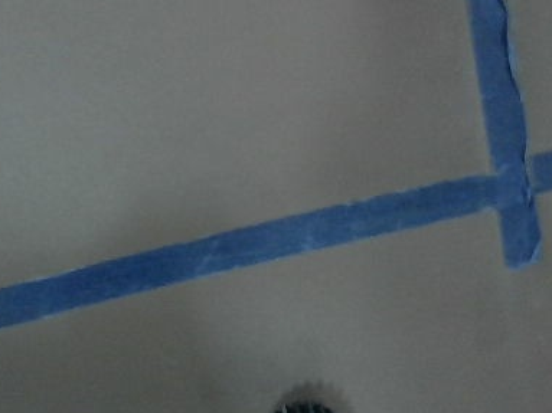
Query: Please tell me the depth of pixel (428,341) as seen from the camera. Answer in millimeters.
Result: Depth: 176mm.
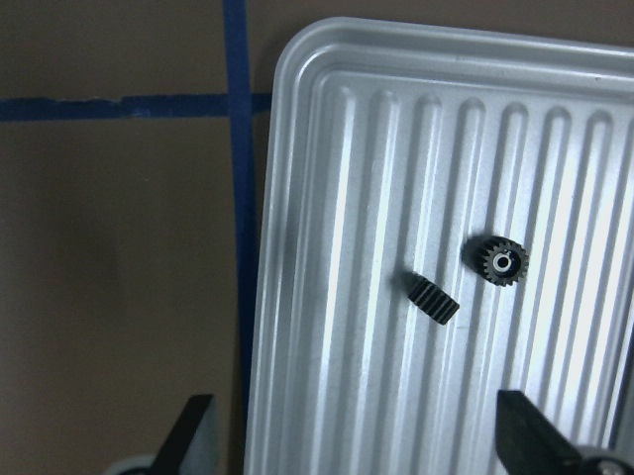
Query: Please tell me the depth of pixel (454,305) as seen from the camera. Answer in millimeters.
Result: Depth: 208mm.
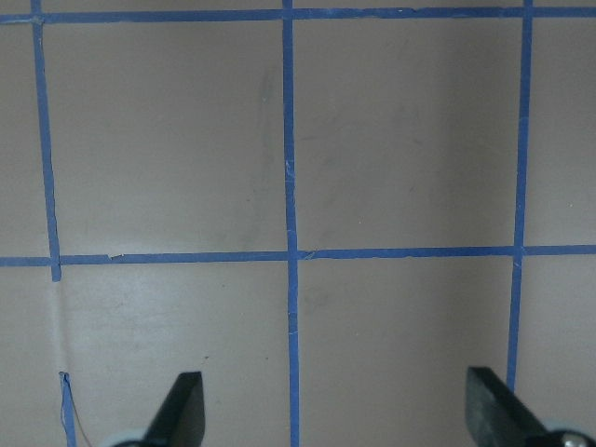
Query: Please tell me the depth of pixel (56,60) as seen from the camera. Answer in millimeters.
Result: Depth: 422mm.
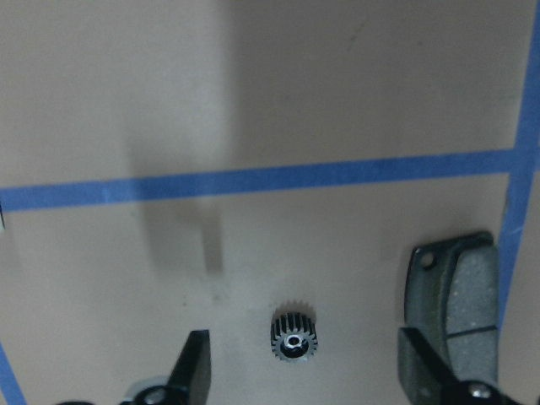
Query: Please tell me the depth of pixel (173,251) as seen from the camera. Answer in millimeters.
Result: Depth: 171mm.
